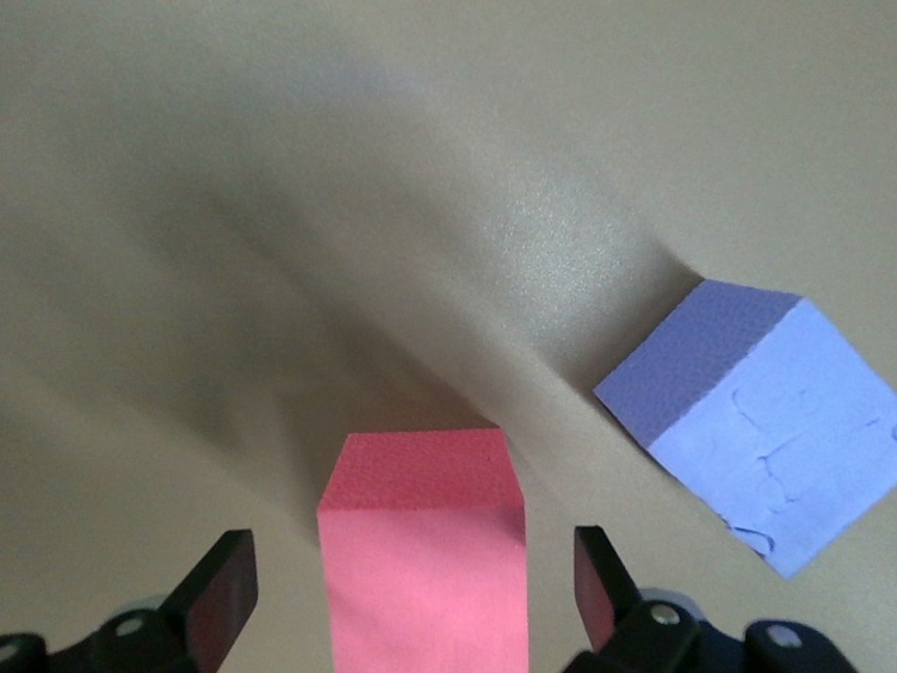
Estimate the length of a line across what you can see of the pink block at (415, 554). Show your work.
Physical size ≈ 5.8 cm
Endpoints: (324, 558), (524, 550)
Size in the image = √((524 − 324)² + (558 − 550)²) = 200 px
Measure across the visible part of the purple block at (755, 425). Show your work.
Physical size ≈ 5.7 cm
Endpoints: (691, 489), (842, 340)
Size in the image = √((842 − 691)² + (489 − 340)²) = 212 px
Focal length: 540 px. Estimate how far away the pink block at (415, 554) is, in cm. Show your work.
Distance = focal length × physical size / size in the image = 540 × 5.8 / 200 = 15.7 cm
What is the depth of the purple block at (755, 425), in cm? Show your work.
Distance = focal length × physical size / size in the image = 540 × 5.7 / 212 = 14.5 cm
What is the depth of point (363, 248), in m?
0.194
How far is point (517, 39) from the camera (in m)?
0.181
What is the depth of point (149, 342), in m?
0.200
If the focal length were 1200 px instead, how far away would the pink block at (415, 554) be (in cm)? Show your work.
Distance = focal length × physical size / size in the image = 1200 × 5.8 / 200 = 34.8 cm
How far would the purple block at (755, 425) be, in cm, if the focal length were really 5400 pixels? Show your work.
Distance = focal length × physical size / size in the image = 5400 × 5.7 / 212 = 145.2 cm
